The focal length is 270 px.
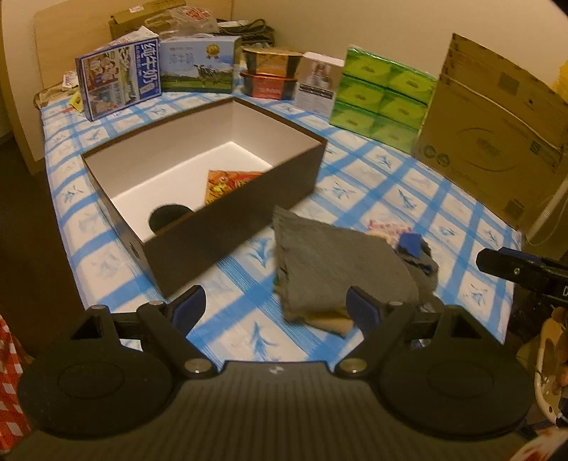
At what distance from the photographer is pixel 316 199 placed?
508 mm

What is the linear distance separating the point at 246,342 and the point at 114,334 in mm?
266

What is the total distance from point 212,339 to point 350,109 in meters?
0.702

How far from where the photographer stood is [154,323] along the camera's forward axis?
3.07 inches

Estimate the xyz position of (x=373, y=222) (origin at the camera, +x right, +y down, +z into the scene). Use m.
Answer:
(0.181, -0.004, 0.467)

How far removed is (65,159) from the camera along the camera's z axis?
1.692 feet

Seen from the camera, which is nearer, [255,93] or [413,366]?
[413,366]

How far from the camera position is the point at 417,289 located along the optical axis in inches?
12.00

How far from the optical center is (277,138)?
0.515 meters

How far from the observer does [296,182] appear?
0.438 meters

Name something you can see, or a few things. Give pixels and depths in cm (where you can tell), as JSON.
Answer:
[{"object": "open brown box", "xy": [231, 216], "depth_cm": 34.2}, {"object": "orange packet", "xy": [227, 183]}]

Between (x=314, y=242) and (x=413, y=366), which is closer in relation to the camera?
(x=413, y=366)

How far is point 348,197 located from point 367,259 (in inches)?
8.47

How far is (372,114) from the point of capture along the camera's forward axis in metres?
0.690

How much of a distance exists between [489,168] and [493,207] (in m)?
0.117

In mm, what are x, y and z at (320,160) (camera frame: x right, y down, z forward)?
(80, -116, 461)

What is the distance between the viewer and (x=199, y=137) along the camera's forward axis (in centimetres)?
52.8

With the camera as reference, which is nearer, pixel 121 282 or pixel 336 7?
pixel 121 282
